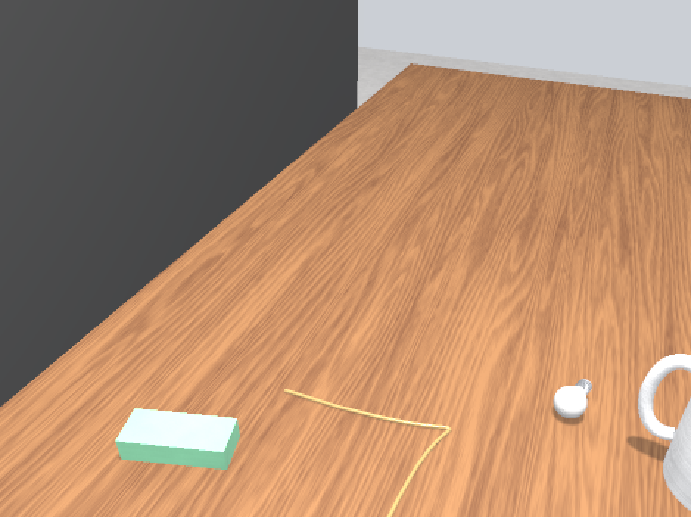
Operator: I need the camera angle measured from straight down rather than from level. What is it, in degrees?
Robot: approximately 59 degrees
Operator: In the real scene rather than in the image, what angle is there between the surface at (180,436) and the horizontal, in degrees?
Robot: approximately 0 degrees
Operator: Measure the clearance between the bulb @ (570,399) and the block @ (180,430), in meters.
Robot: approximately 0.24 meters
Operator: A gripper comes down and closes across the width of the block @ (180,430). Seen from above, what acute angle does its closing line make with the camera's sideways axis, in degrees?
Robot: approximately 81 degrees
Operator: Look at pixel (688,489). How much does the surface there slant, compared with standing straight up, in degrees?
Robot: approximately 2 degrees
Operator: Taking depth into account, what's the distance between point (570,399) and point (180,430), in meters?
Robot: approximately 0.29 meters
